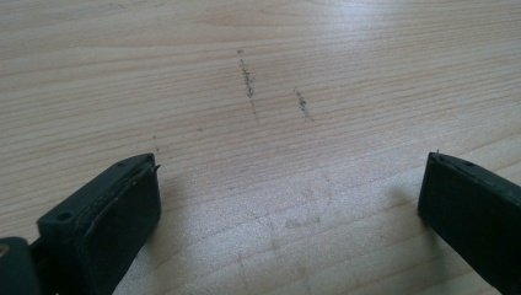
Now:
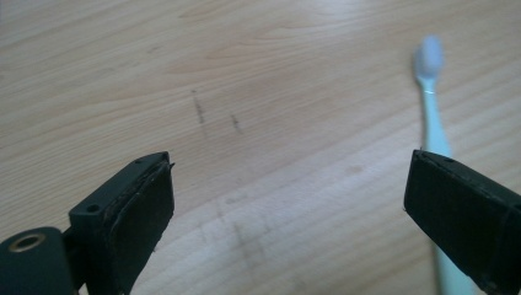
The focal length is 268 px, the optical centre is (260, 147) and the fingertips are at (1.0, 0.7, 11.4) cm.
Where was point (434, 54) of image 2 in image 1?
out of view
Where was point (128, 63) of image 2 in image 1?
[147, 2]
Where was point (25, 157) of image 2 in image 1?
out of view
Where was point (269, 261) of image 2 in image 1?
out of view
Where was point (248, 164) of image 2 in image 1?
[322, 167]
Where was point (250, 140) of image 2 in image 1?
[324, 132]
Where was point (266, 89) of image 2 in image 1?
[347, 64]
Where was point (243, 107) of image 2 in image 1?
[314, 83]
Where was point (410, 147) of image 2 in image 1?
out of view
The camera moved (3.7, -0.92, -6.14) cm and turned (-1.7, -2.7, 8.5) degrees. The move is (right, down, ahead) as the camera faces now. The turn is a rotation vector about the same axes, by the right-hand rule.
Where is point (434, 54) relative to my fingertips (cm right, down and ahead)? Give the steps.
Match in image 1: out of view, so can't triangulate
Depth ≈ 16.6 cm
Right of the camera = (x - centre x) · depth / focal length = (434 - 260) · 16.6 / 268 = 10.8 cm
Down from the camera = (y - centre y) · depth / focal length = (54 - 147) · 16.6 / 268 = -5.8 cm
Offset = (right, down, depth) - fingertips = (10.8, -5.8, 16.6) - (1.0, 0.7, 11.4) = (9.8, -6.5, 5.2) cm
Between the fingers? no
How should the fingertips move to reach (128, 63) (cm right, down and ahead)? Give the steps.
Match in image 1: (147, 2)
Lens distortion: small
Corrected for the turn = (147, 2) rotated by (1.7, 2.7, -8.5) degrees = (139, 12)
Parallax in y = 12 - 63 = -51 px
Pixels from centre = 12 - 147 = -135 px
Depth = (focal length · move down - pixels from centre · move ahead) / parallax = (268 · (-0.92) - (-135) · (-6.14)) / (-51) = (-246.56 - 828.9) / (-51) = -1075.46 / (-51) = 21.1 cm
Right of the camera ≈ -10.6 cm
Down from the camera ≈ -6.7 cm
Offset = (right, down, depth) - fingertips = (-10.6, -6.7, 21.1) - (1.0, 0.7, 11.4) = (-11.6, -7.4, 9.7) cm
Between the fingers? no
